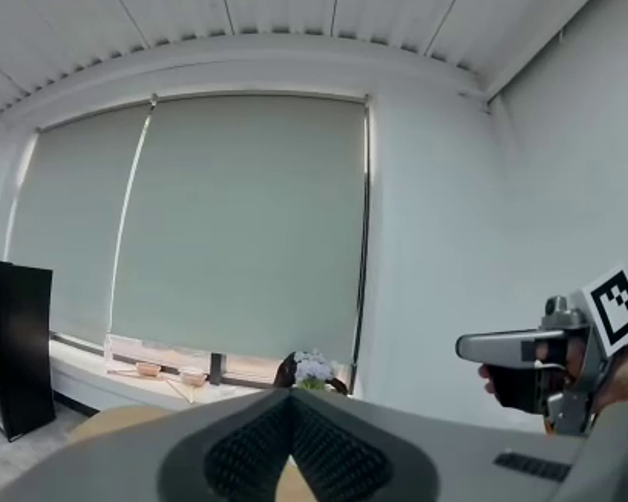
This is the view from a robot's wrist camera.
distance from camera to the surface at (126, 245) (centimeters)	139
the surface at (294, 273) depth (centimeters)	148
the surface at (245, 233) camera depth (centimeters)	149
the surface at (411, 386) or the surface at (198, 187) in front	surface at (411, 386)
